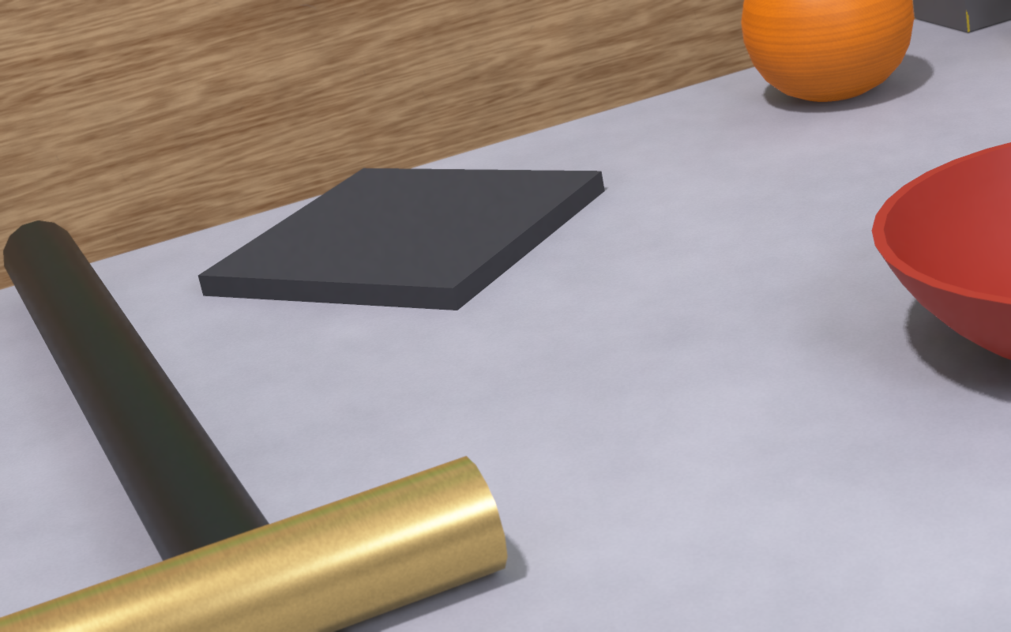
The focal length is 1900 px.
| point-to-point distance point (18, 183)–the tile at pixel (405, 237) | 17.6 inches |
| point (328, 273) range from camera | 23.7 inches |
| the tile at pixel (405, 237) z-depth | 24.4 inches |
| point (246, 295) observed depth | 24.2 inches |
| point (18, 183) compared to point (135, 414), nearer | point (135, 414) |
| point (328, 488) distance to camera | 18.9 inches |
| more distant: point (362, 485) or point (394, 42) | point (394, 42) |
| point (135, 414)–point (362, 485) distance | 2.4 inches |
